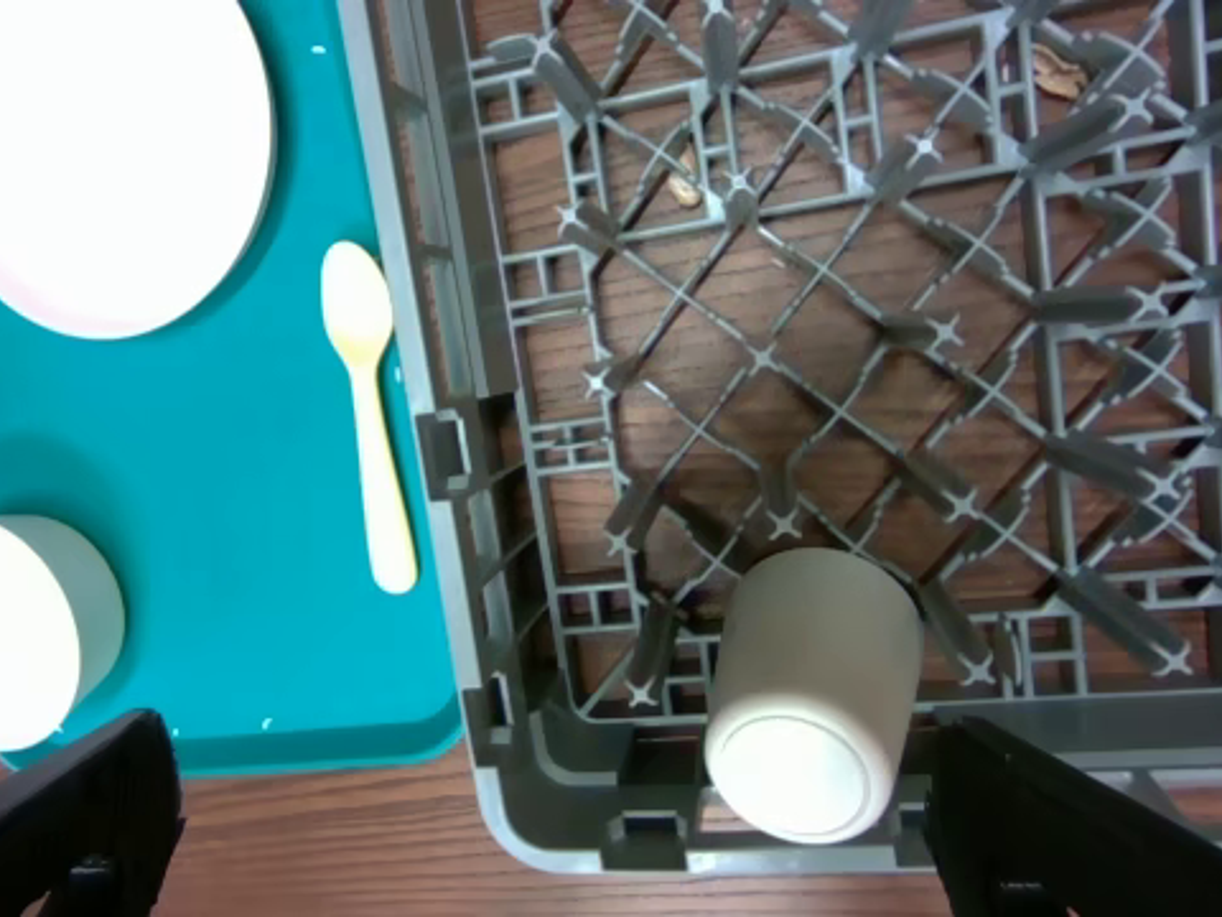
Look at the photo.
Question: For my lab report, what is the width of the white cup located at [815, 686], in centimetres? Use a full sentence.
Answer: A grasp on the white cup located at [815, 686] requires a jaw opening of about 6.0 cm.

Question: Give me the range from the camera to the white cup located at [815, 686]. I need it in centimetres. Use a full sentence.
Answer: Seen from the camera, the white cup located at [815, 686] lies at a depth of 24.8 cm.

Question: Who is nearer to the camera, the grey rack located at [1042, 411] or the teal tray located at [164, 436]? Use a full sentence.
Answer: Of the teal tray located at [164, 436] and the grey rack located at [1042, 411], the one nearer the lens is the grey rack.

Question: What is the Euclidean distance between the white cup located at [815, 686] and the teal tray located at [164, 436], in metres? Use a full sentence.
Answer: The actual distance between the white cup located at [815, 686] and the teal tray located at [164, 436] is close to 0.327 m.

